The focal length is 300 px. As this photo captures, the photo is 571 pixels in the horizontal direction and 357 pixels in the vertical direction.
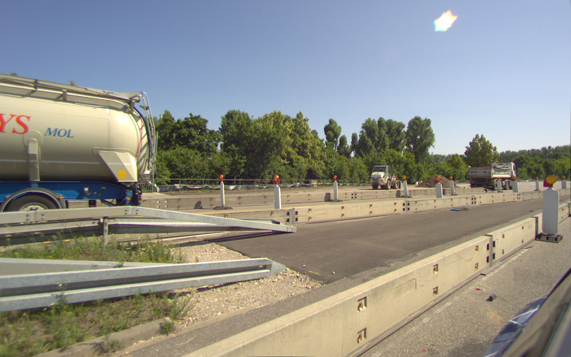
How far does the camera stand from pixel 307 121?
4305 centimetres

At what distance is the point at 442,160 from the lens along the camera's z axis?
66.7m

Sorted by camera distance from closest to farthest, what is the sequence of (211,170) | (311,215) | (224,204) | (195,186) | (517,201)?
(311,215)
(224,204)
(517,201)
(195,186)
(211,170)

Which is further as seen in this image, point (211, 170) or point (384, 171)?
point (384, 171)

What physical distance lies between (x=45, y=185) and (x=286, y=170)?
29.0 meters

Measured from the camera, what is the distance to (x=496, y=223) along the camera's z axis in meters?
9.62

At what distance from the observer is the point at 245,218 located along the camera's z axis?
7.45 m

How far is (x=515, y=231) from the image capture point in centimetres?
577

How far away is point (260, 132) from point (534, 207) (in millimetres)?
22100

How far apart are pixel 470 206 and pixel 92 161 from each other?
16160 mm

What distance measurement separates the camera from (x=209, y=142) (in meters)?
33.4

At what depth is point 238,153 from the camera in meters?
30.5

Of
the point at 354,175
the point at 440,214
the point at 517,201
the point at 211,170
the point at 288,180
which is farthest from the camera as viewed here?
the point at 354,175

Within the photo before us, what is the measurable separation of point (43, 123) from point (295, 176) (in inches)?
1191

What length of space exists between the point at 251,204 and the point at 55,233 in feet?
34.5

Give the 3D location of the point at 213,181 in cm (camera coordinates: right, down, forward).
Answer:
(-633, 55, 2719)

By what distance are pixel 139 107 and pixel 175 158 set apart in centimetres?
1926

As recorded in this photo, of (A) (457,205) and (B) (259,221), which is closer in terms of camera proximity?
(B) (259,221)

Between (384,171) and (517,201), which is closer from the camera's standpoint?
(517,201)

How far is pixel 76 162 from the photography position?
7815mm

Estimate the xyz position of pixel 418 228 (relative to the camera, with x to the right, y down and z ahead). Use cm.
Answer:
(399, 149, 858)

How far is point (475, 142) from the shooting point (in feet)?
256

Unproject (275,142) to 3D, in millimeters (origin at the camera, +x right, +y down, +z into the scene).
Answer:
(-584, -3165, 29932)
